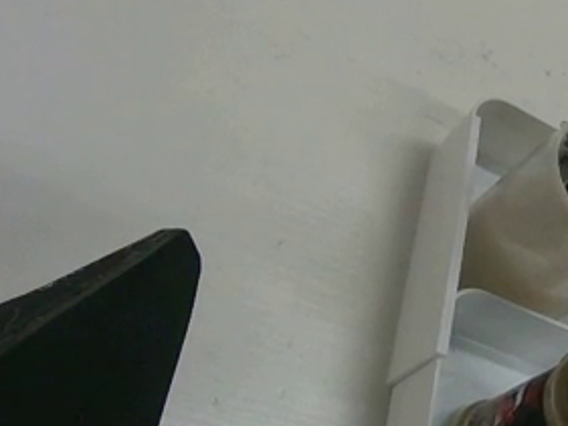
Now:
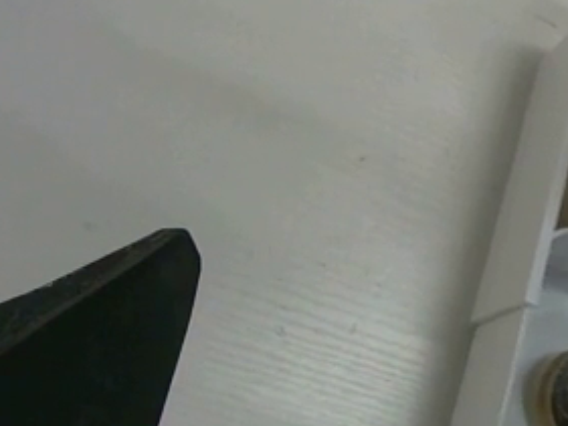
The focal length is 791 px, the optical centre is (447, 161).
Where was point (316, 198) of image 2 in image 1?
[240, 280]
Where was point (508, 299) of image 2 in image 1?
[421, 355]
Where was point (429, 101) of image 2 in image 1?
[336, 191]
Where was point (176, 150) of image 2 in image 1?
[110, 241]
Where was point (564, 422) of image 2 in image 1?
out of view
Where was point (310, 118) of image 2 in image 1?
[231, 208]
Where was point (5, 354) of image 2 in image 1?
on the gripper
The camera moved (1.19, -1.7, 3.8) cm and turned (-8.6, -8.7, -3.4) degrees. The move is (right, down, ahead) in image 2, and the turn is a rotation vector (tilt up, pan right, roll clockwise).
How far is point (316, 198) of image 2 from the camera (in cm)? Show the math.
Same point in image 1: (240, 280)
Lens distortion: small
Corrected for the turn = (240, 280) rotated by (8.6, 8.7, 3.4) degrees = (363, 150)
Disparity in y = 150 - 198 = -48 px
Pixels from centre = 150 - 161 = -11 px
Depth = (focal length * move down - pixels from centre * move ahead) / disparity = (791 * (-1.7) - (-11) * 3.8) / (-48) = (-1344.7 - (-41.8)) / (-48) = -1302.9 / (-48) = 27.1 cm
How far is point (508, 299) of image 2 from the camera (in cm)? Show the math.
Same point in image 1: (421, 355)
Lens distortion: small
Corrected for the turn = (421, 355) rotated by (8.6, 8.7, 3.4) degrees = (533, 235)
Disparity in y = 235 - 299 = -64 px
Pixels from centre = 235 - 161 = 74 px
Depth = (focal length * move down - pixels from centre * move ahead) / disparity = (791 * (-1.7) - 74 * 3.8) / (-64) = (-1344.7 - 281.2) / (-64) = -1625.9 / (-64) = 25.4 cm
